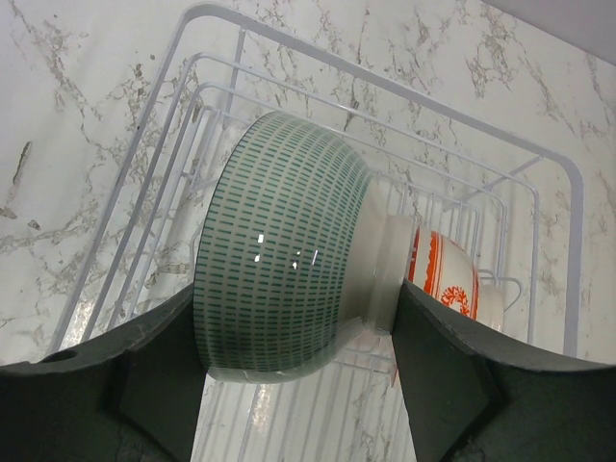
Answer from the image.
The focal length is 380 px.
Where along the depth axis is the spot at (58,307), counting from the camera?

approximately 10.6 in

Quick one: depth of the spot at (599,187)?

approximately 17.9 in

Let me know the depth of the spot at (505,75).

approximately 17.6 in

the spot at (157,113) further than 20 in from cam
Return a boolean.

false

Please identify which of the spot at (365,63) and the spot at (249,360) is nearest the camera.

the spot at (249,360)

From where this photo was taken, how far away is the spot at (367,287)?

approximately 5.1 in

